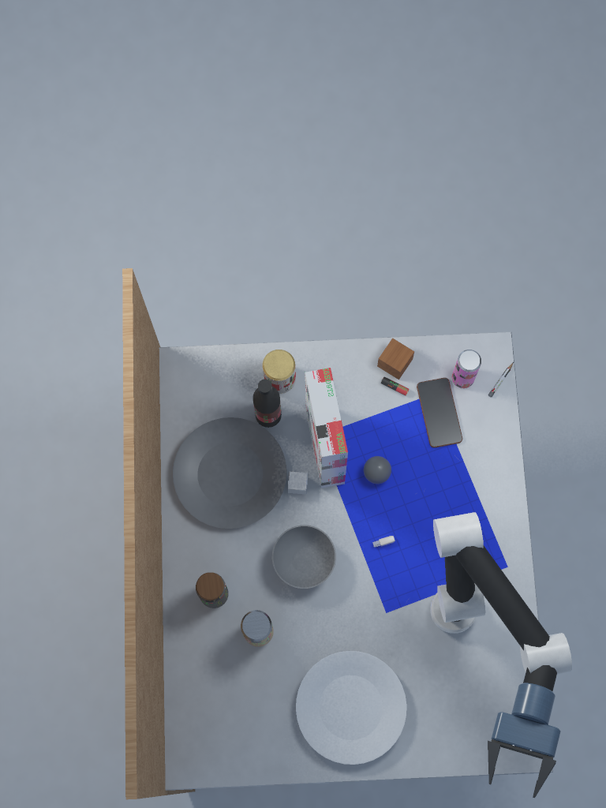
Please estimate how far the ball located at (x=377, y=469) lies from the plug located at (x=384, y=541). Answer in feet.
roughly 0.5 feet
Estimate how far from the lens the phone located at (x=439, y=413) is. Answer in feet.
9.7 feet or so.
Say the depth of the cube located at (x=297, y=482). Answer in feet.
9.5 feet, roughly.
How far away does the ball located at (x=377, y=469) sit from the point where this was shot, in feet?
It's about 9.4 feet away.
How far into the scene is the spot at pixel (x=395, y=783), counting from the camera, in feet?
I'd say 11.3 feet.
how far behind the spot at pixel (x=379, y=485), depth-wise, is the spot at pixel (x=517, y=105), in feet?
Just about 3.5 feet.
For this image, determine the depth of the plug located at (x=384, y=541). Answer in feet.
The camera is 9.4 feet from the plug located at (x=384, y=541).
Who is nearer to the camera, the spot at pixel (x=490, y=40) or the spot at pixel (x=293, y=479)?
The spot at pixel (x=293, y=479) is in front.
